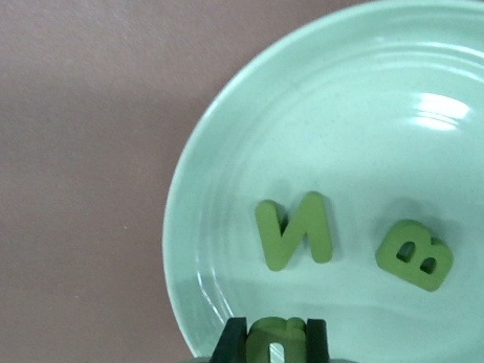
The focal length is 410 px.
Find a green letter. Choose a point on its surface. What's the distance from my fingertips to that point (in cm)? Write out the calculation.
Where the fingertips would meet: pixel (275, 357), depth ≈ 16.4 cm
Green letter: pixel (280, 236), depth ≈ 17.7 cm
Ahead = object depth - fingertip depth = 17.7 - 16.4 = 1.3 cm
Right of the fingertips ≈ 0.1 cm
Down from the fingertips ≈ -4.8 cm
Total distance = √(ahead² + right² + down²) = √(1.3² + 0.1² + (-4.8)²) = 5.0 cm
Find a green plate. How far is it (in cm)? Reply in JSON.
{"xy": [452, 115], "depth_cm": 16.9}
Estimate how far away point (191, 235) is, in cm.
16.9
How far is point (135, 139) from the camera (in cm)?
18.0
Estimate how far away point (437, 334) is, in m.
0.20
